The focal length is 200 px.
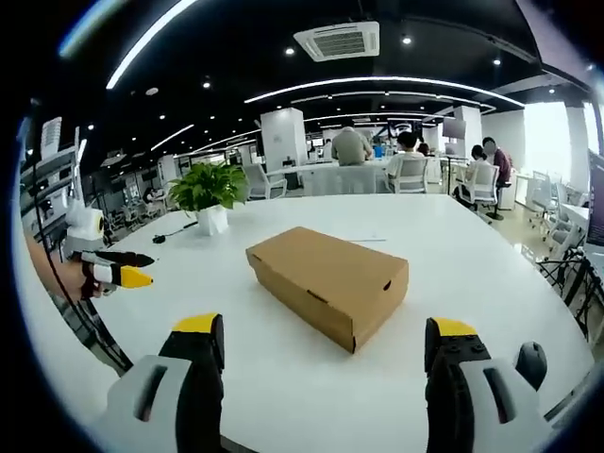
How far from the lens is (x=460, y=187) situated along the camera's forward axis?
2.385 meters

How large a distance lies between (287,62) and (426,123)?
15.265 ft

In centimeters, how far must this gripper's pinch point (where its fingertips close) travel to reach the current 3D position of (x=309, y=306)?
17.2

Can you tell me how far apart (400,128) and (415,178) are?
1.188 metres

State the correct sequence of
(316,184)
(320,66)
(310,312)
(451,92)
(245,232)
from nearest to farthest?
(310,312) → (245,232) → (316,184) → (320,66) → (451,92)

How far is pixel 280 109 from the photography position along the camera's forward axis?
4625mm

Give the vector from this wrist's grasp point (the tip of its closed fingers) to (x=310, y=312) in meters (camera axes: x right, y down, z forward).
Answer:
(-0.023, 0.075, 0.168)

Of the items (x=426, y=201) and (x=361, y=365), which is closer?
(x=361, y=365)

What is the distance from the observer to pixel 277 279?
336 millimetres

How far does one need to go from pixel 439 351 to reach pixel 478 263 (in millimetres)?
478

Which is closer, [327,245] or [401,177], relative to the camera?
[327,245]

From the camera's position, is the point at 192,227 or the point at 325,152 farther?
the point at 325,152

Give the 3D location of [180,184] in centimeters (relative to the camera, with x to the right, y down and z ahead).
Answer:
(-57.6, -19.3, 68.0)

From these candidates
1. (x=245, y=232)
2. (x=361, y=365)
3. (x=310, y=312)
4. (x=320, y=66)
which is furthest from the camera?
(x=320, y=66)

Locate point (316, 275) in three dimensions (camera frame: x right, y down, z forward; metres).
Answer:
(-0.001, 0.070, 0.306)

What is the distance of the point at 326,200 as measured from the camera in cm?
110.3

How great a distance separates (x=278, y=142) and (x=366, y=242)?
515.7cm

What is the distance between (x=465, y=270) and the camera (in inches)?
14.75

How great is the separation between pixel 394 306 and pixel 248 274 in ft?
1.197

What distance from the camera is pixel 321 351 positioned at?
26.5cm

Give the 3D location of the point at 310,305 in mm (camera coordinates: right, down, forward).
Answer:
(-9, 111, 279)

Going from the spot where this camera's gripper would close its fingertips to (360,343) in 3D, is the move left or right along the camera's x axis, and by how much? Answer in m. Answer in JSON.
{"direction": "right", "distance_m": 0.051}

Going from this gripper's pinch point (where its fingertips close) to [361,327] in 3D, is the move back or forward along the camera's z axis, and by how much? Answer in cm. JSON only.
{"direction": "forward", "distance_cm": 11.0}

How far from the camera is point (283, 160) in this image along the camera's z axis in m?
5.133

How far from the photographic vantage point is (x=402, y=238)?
0.575m

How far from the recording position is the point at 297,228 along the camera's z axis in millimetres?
499

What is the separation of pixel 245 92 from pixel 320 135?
2853 mm
